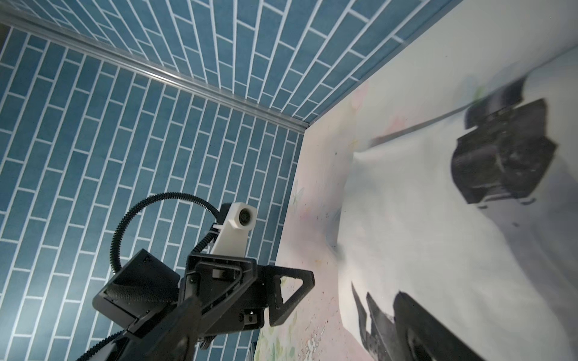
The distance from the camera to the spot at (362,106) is 36.9 cm.
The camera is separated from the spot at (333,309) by 30.7 cm.
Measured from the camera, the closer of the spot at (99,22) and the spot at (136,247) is the spot at (99,22).
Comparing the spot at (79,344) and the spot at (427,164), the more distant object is the spot at (79,344).
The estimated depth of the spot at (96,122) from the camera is 57.1 cm.
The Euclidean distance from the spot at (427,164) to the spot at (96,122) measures 79.4 cm.
